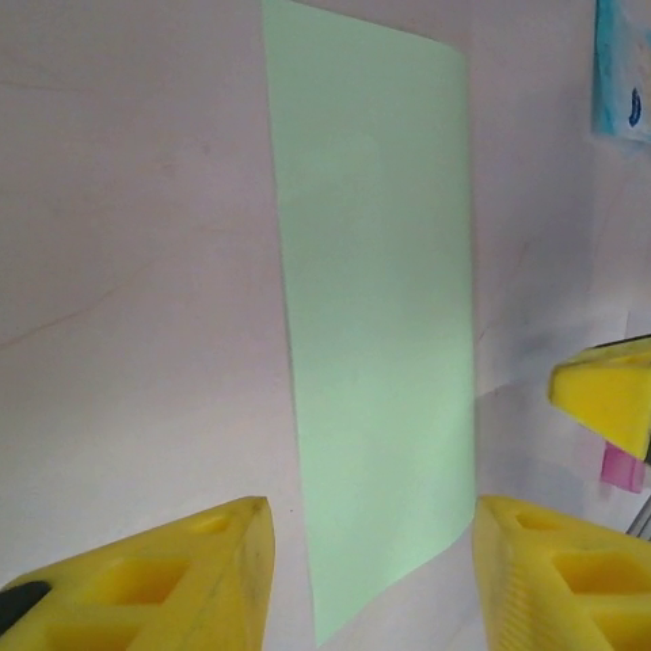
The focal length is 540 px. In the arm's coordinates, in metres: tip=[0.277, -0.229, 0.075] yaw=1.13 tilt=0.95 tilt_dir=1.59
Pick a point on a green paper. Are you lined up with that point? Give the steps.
Green paper: pixel (368, 98)
Where the gripper would land, going straight down: (181, 457)
Gap right in the picture ≈ 0.069 m
Gap up in the picture ≈ 0.102 m
Picture right, in the arm's axes = (cos(yaw), sin(yaw)) = (cos(1.13), sin(1.13)) = (0.427, 0.904)
Picture up, in the arm's axes = (-sin(yaw), cos(yaw)) = (-0.904, 0.427)
Move = gap right * picture right + gap up * picture up = 0.069 * (0.427, 0.904) + 0.102 * (-0.904, 0.427) = (-0.063, 0.106) m
Target = tip + move = (0.277, -0.229) + (-0.063, 0.106) = (0.214, -0.123) m
Distance to move = sqrt((-0.063)^2 + 0.106^2) = 0.123 m
Lined up (within 0.02 m)? 0.123 >= 0.02, so no
